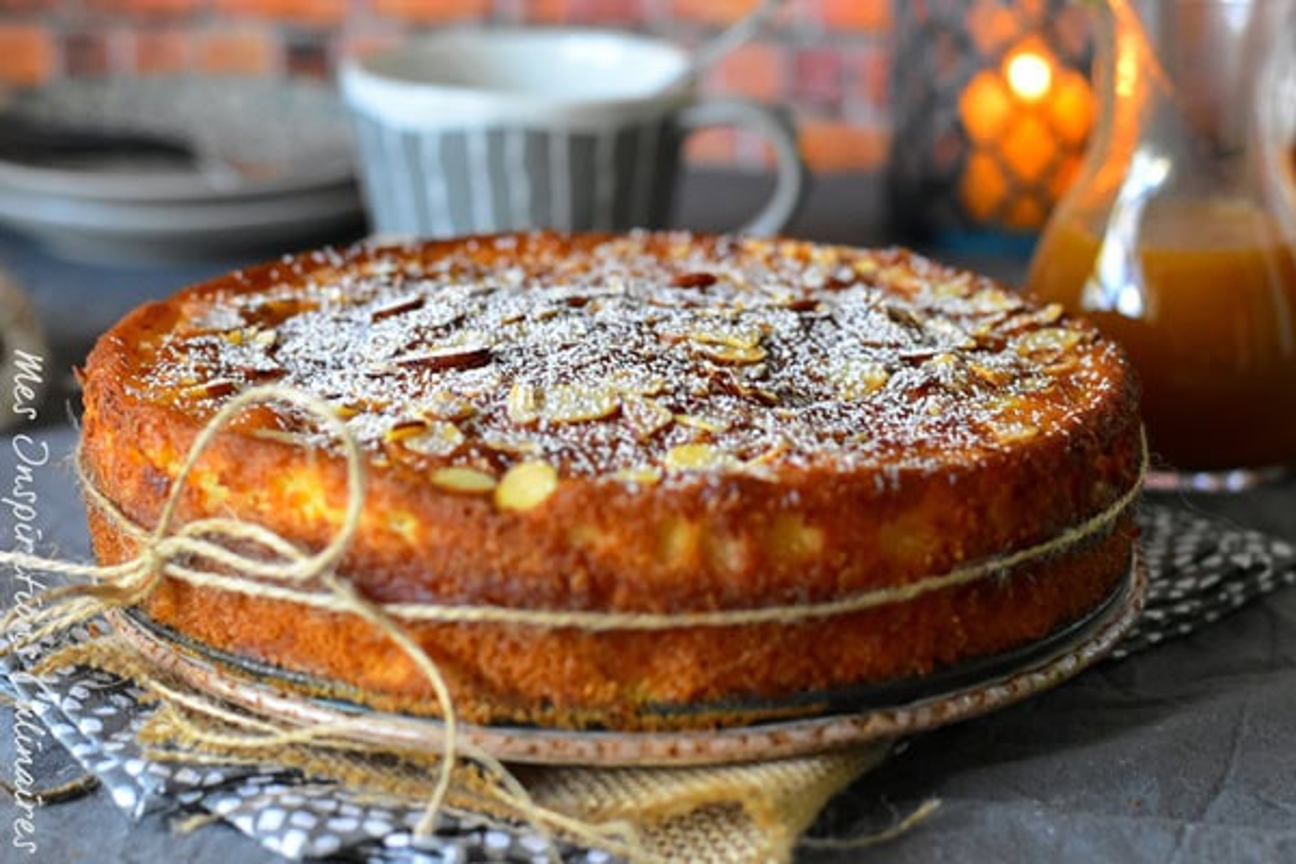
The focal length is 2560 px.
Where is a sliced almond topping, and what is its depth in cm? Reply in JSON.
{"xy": [448, 357], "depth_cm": 56.1}
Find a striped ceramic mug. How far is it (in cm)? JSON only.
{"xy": [541, 132], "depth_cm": 82.4}
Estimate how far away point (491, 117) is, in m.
0.82
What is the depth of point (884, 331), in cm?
59.5
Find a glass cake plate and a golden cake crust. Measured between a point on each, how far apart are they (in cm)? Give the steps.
Glass cake plate: pixel (672, 744), depth: about 50.6 cm
Golden cake crust: pixel (627, 459), depth: about 51.5 cm
Difference across the image: about 5.7 cm
Depth difference = 51.5 - 50.6 = 0.9 cm
Distance = sqrt(difference across the image^2 + depth difference^2) = sqrt(5.7^2 + 0.9^2) = 5.8 cm
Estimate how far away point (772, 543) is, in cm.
50.1
